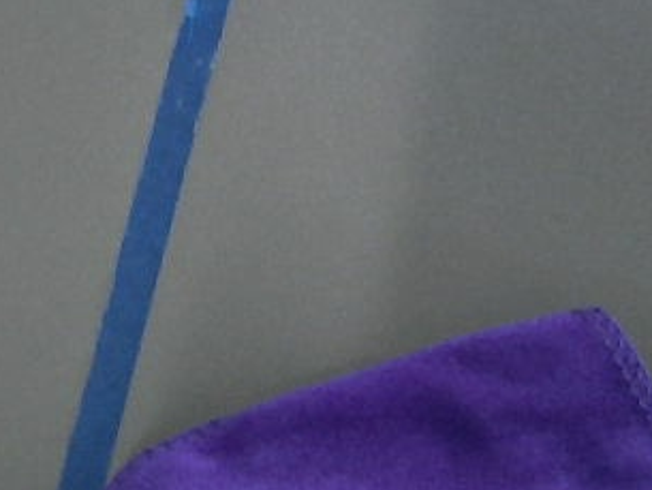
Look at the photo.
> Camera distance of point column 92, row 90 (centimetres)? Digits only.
23.3
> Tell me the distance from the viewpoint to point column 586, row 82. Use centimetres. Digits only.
22.9
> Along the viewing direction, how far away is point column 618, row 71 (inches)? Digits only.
9.0
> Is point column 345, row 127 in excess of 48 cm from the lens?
No
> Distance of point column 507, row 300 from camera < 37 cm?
Yes
